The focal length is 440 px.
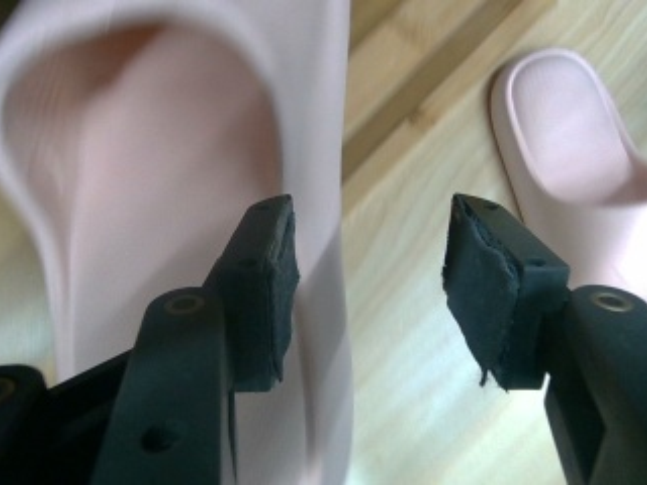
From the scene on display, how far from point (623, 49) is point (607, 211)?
0.171 meters

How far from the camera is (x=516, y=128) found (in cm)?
33.7

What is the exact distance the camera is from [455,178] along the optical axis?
0.349 metres

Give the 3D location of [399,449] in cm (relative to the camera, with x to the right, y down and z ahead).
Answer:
(5.9, 16.0, 33.6)

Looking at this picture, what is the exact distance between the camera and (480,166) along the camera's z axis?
0.348 meters

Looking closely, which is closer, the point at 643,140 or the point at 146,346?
the point at 146,346

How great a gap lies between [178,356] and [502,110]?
345mm

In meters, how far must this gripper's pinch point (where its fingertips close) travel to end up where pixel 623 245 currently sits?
0.248

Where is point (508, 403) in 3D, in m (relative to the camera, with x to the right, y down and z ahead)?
(0.144, 0.125, 0.333)

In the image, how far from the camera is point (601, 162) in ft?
1.100

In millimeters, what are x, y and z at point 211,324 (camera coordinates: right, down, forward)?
(-18, 13, 71)

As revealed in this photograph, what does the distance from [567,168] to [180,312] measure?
350 millimetres

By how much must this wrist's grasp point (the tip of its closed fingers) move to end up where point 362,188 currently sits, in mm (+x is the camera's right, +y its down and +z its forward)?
(22, -39, 246)

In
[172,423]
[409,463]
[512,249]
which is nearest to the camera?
[172,423]

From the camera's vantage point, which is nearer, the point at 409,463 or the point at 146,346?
the point at 146,346

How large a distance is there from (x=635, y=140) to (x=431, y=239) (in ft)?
0.604

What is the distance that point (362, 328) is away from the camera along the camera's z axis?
346 mm

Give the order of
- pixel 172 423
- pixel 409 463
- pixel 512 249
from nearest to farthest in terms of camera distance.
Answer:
pixel 172 423 → pixel 512 249 → pixel 409 463

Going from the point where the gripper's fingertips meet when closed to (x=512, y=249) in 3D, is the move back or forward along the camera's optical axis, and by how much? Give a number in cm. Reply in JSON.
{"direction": "back", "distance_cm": 2.7}

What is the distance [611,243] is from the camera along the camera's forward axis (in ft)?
0.906

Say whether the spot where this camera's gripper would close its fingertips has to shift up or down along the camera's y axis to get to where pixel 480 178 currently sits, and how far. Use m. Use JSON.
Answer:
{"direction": "up", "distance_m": 0.047}

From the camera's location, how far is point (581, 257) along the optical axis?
0.291m

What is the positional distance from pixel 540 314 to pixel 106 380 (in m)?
0.074

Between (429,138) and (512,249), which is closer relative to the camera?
(512,249)

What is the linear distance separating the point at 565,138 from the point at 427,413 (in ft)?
0.800

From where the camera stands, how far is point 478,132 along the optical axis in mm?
350

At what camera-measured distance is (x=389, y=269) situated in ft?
1.143
